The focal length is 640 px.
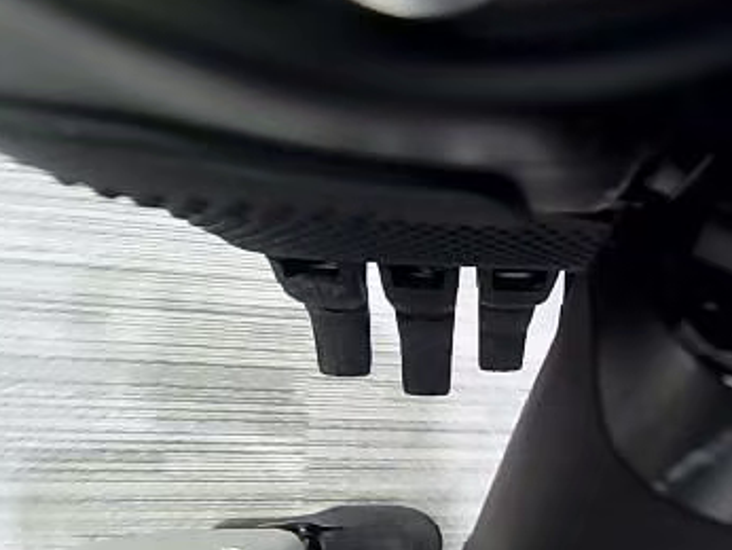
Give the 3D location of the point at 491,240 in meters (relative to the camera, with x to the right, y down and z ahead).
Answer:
(0.015, -0.004, 0.078)

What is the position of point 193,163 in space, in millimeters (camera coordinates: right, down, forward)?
(-16, -10, 71)

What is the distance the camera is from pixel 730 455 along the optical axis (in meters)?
0.056

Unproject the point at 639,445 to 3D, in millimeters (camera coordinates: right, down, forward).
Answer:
(27, 17, 59)

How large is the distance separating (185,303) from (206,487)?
0.542 feet

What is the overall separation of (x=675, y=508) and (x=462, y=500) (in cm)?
54.2

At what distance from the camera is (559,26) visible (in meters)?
0.052

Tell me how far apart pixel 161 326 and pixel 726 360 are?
0.605 meters

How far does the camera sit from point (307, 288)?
13.7cm

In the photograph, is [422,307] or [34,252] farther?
[34,252]

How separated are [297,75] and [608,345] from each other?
0.039m

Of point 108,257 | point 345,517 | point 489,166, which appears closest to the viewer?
point 489,166

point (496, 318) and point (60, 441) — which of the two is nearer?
point (496, 318)

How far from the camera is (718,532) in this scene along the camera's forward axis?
0.057m

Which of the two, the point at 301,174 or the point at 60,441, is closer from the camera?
the point at 301,174

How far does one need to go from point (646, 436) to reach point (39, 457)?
0.622 m

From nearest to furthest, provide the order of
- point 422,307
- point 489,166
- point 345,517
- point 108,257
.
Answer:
point 489,166
point 422,307
point 345,517
point 108,257

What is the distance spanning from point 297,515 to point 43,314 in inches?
10.88

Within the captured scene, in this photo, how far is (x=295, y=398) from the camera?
600 millimetres

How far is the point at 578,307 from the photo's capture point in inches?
2.79

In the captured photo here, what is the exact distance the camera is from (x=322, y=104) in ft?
0.203

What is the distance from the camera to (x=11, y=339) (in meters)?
0.618

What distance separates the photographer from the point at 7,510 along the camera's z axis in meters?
0.579
